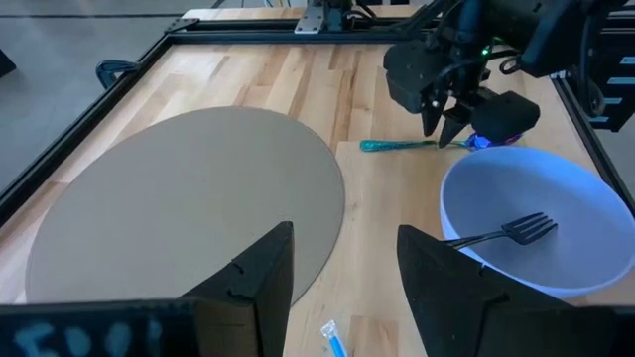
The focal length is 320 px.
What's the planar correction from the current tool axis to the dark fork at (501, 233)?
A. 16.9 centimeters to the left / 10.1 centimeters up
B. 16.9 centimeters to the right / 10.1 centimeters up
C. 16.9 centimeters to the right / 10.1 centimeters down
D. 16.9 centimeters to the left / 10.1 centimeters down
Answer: C
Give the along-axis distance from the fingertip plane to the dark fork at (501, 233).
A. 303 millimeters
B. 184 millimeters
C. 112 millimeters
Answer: B
